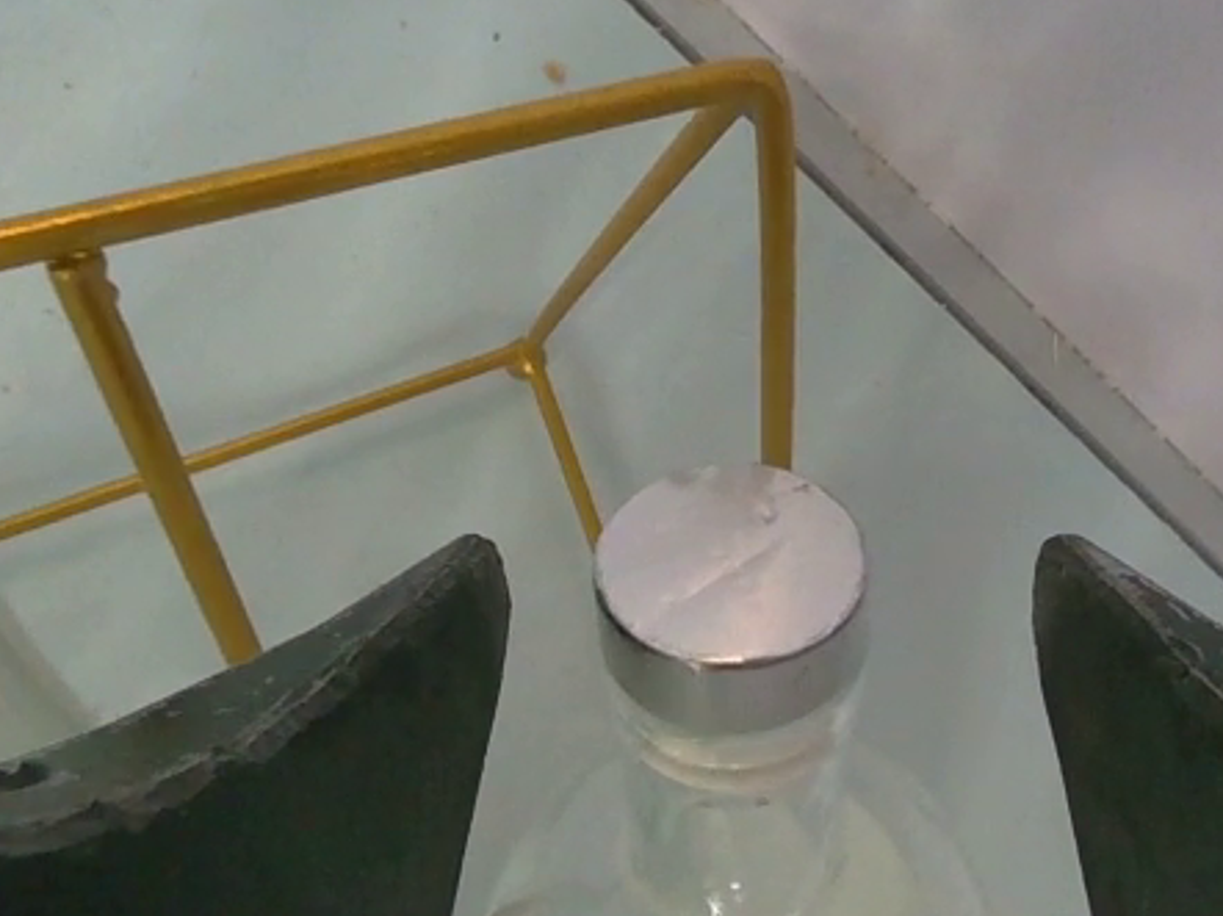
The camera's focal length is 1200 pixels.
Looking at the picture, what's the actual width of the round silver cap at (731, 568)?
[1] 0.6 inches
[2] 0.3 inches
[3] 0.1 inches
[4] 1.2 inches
[4]

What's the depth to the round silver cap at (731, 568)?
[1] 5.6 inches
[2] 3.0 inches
[1]

